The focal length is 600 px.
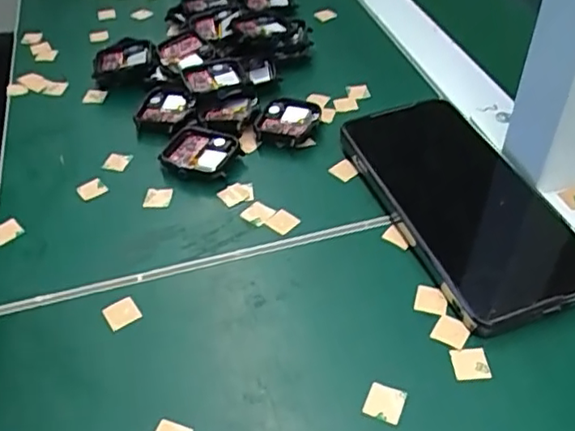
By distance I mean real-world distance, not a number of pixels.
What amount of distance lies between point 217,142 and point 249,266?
0.096 metres

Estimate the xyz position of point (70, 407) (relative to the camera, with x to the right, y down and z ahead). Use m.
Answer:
(-0.095, 0.083, 0.261)

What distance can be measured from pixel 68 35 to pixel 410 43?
287 millimetres

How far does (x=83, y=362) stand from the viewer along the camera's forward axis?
0.280 meters

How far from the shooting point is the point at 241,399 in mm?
260

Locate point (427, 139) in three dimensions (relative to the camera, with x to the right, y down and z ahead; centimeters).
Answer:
(8.3, -4.5, 35.6)

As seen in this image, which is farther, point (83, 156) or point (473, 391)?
point (83, 156)

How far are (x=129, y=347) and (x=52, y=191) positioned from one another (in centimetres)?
13.4

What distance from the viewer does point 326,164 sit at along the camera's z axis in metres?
0.377

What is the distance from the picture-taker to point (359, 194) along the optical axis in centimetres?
35.3

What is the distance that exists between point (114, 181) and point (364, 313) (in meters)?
0.182

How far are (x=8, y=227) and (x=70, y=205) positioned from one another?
3.6cm

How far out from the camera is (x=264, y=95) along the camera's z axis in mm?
412

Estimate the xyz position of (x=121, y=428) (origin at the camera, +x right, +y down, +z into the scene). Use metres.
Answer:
(-0.070, 0.090, 0.253)

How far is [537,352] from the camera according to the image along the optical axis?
0.270m

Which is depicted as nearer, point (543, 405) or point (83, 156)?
point (543, 405)

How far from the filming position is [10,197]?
365 mm

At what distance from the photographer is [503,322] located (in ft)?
0.908

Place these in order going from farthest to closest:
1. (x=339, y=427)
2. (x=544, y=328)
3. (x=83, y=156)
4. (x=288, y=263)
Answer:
(x=83, y=156) → (x=288, y=263) → (x=544, y=328) → (x=339, y=427)

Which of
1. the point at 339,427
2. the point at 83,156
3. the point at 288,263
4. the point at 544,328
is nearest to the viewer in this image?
the point at 339,427

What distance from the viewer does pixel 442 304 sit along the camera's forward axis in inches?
11.50

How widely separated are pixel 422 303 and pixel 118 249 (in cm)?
16.4

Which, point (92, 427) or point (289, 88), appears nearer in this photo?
point (92, 427)
